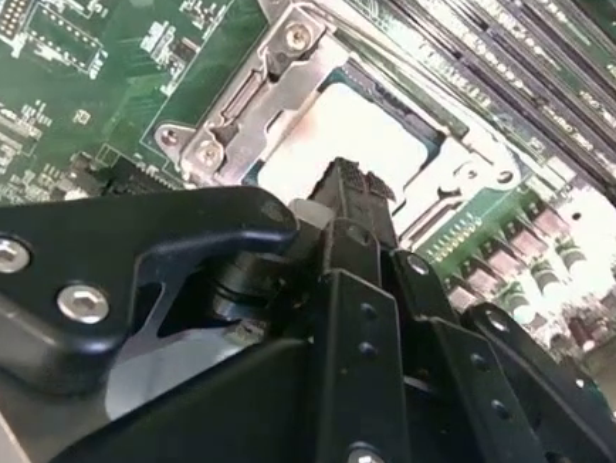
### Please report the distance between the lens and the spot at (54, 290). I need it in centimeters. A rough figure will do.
about 7cm

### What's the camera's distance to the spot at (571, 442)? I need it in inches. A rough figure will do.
about 4in

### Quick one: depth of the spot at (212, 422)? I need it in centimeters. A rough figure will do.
about 7cm

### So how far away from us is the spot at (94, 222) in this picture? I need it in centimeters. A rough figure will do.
about 8cm

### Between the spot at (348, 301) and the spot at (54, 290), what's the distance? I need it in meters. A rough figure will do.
about 0.04m

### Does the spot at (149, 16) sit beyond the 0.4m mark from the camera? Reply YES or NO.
NO

